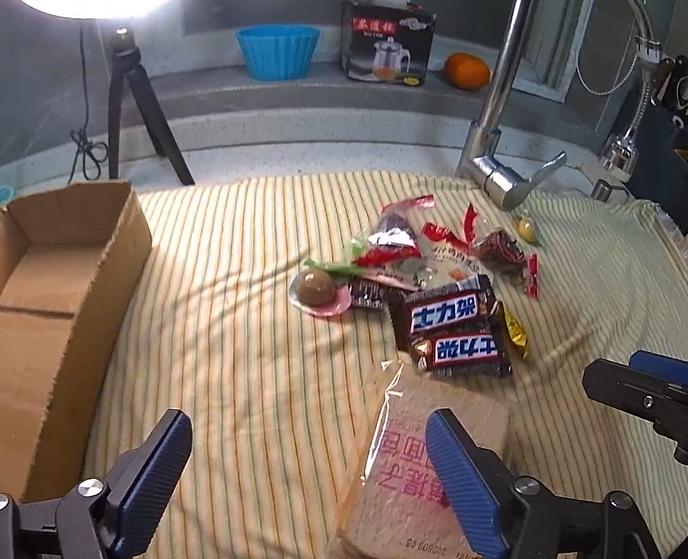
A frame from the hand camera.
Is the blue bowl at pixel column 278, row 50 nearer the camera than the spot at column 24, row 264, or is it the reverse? the spot at column 24, row 264
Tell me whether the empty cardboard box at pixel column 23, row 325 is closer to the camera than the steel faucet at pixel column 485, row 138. yes
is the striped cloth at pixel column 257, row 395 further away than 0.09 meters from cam yes
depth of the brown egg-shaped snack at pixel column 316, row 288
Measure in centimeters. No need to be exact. ~25 centimeters
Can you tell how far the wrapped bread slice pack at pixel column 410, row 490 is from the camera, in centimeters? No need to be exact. ~15 centimeters
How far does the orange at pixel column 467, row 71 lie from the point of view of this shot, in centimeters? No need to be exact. ~45 centimeters
